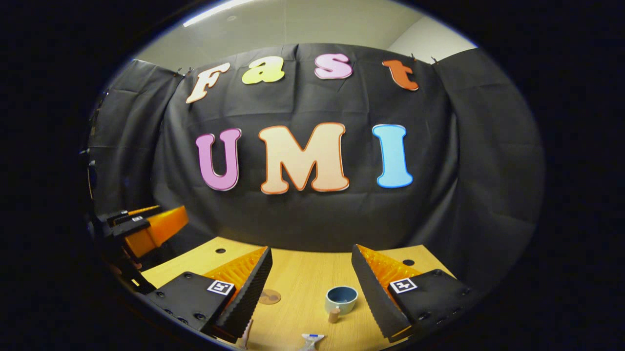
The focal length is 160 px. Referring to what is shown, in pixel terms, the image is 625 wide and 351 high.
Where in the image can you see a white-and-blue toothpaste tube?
(311, 340)

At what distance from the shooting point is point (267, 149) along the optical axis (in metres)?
0.604

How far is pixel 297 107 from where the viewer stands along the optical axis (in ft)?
1.980

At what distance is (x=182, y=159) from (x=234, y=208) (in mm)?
370

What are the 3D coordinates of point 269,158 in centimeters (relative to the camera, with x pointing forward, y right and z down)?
(60.8, -17.4, -9.5)

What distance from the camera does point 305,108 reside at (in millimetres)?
606

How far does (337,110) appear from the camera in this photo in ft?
1.974

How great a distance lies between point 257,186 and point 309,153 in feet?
0.885

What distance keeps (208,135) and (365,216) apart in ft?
2.596

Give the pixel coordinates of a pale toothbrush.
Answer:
(246, 334)

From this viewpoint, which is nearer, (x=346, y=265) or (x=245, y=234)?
(x=346, y=265)

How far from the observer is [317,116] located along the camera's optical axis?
60.2 cm

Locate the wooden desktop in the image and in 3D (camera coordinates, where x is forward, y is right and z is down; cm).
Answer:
[293, 273], at (48.6, -7.4, 39.8)

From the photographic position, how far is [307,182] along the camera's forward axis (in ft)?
2.032

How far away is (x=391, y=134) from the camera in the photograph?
23.20 inches

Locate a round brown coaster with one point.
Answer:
(269,296)

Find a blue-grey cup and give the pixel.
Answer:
[342,298]

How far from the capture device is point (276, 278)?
44.6 cm

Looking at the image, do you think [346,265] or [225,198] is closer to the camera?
[346,265]

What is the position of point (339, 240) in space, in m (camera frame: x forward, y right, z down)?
(0.638, 0.115, 0.304)

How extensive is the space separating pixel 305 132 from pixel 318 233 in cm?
48.6
